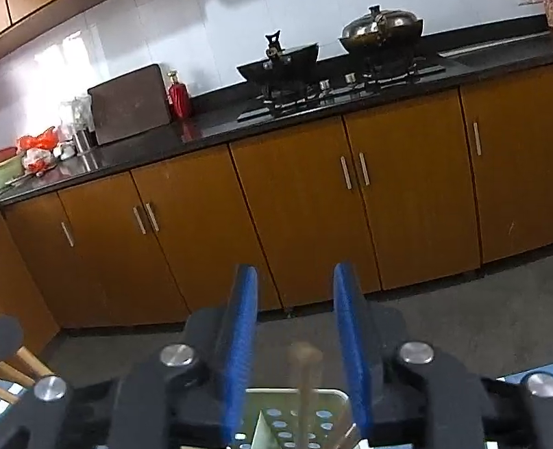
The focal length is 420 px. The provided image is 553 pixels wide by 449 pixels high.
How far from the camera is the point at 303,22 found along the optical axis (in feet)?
5.42

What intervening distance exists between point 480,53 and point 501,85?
32.3 centimetres

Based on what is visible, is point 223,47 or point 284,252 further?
point 223,47

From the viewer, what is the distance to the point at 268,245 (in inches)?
58.35

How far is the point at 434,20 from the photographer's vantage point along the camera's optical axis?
61.52 inches

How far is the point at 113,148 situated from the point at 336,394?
1750 mm

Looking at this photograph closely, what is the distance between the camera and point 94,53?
1836 mm

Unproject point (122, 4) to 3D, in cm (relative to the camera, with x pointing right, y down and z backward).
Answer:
(-75.3, -102.5, -171.5)

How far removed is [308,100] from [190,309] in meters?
0.93

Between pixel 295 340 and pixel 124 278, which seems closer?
pixel 295 340

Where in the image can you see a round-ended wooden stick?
[305, 383]

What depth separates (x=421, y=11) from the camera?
1.55 meters

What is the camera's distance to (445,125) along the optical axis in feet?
3.99

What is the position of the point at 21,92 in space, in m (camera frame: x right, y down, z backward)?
(-1.456, -0.695, -1.983)

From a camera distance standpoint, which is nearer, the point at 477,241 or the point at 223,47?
the point at 477,241

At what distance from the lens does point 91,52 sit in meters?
1.84

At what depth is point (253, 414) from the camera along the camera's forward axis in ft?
0.91

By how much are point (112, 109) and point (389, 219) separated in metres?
1.38
